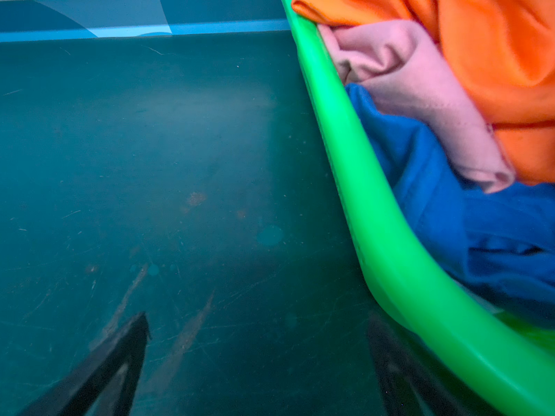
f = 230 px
(1) Measured only along the gripper's pointing direction, how far away from the fingertips is the cloth located at (x=504, y=240)?
Solution: 1.0 in forward.
(2) What is the lateral distance, with direction, from the gripper tips to the cloth located at (x=504, y=240)?
Solution: 4.7 in to the right, roughly.
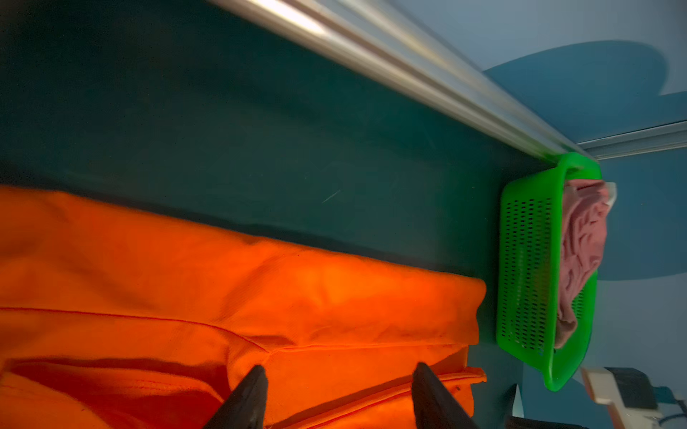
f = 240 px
(3) Measured only along the gripper's pointing direction, how far away from the fingertips is the cloth located at (x=146, y=306)?
Solution: 2.5 in forward.
(4) What is the lateral distance, with direction, from the gripper tips to the cloth located at (x=146, y=306)?
Solution: 5.1 in to the left, roughly.
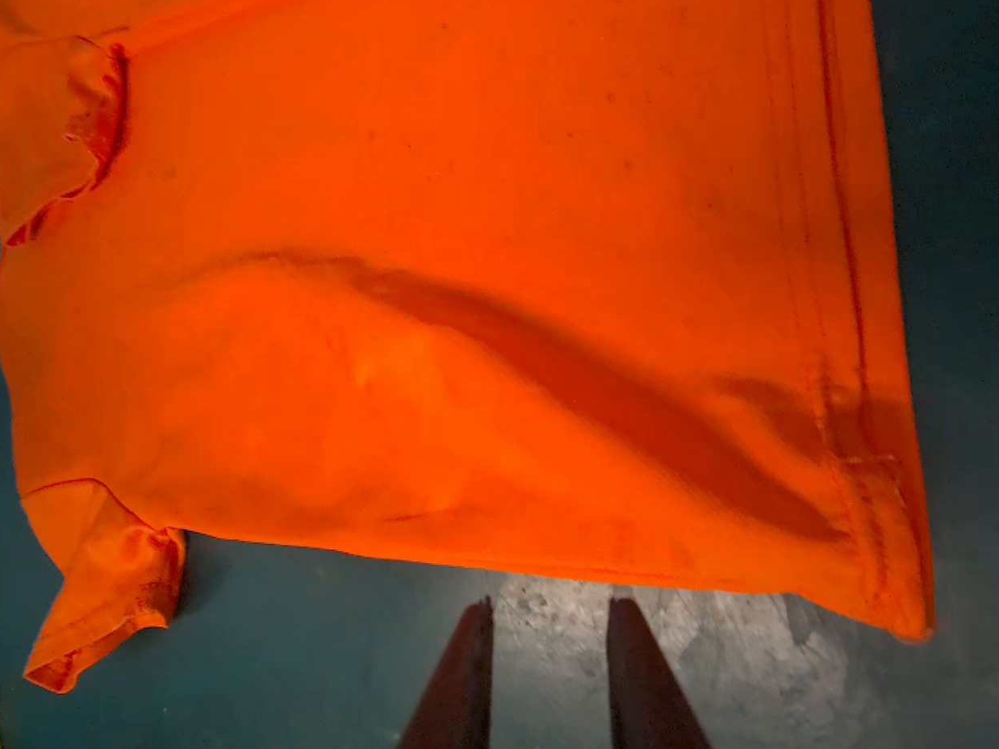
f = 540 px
(5) Measured only along the gripper's pointing direction, how far away from the fingertips is the cloth located at (x=439, y=161)?
Solution: 6.3 in forward.
(6) What is the lateral distance, with direction, from the gripper tips to the cloth located at (x=439, y=161)?
Solution: 1.5 in to the left, roughly.
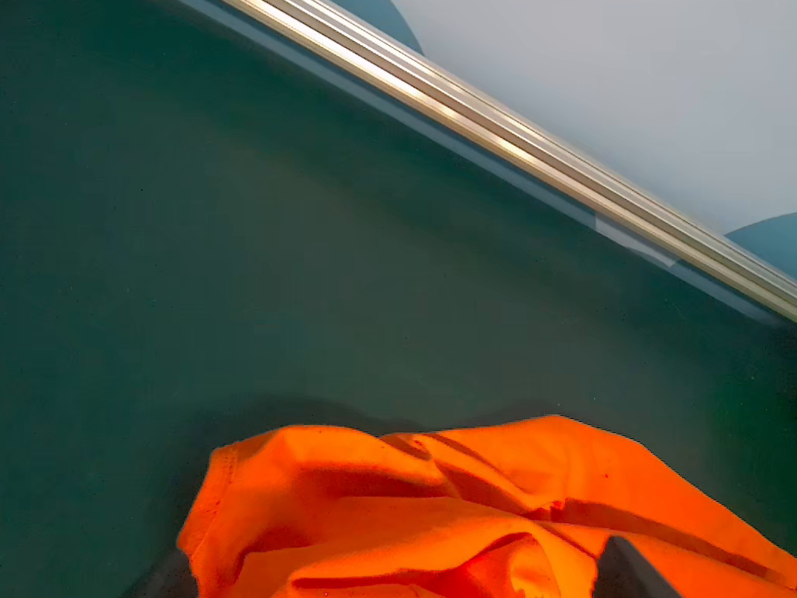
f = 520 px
(7) Measured only along the gripper's pointing direction, how far away from the fingertips is the cloth located at (x=390, y=559)?
Solution: 4.4 in forward.
